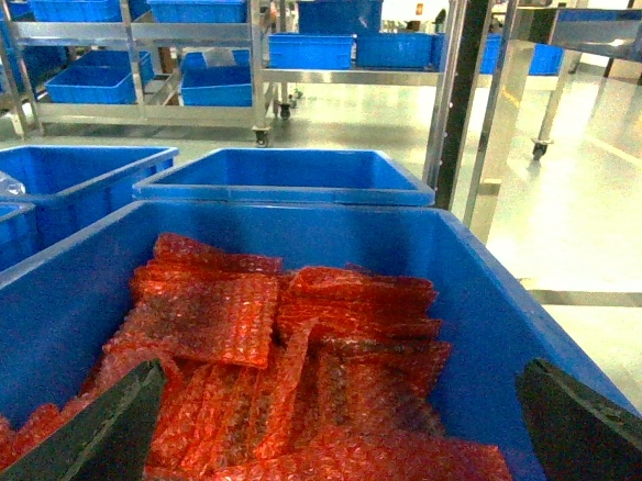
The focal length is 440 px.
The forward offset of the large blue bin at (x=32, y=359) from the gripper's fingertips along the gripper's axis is 15.1cm.
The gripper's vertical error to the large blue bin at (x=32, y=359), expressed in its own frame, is 13.4cm down.
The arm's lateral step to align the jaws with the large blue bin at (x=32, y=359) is 19.4cm to the left.
